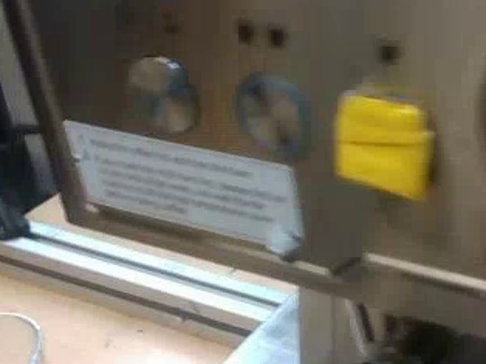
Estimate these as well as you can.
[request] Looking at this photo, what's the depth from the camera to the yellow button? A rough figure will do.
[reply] The estimated depth of the yellow button from the camera is 20 cm.
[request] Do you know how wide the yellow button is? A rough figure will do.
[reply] Width-wise, the yellow button comes in at 2 cm.
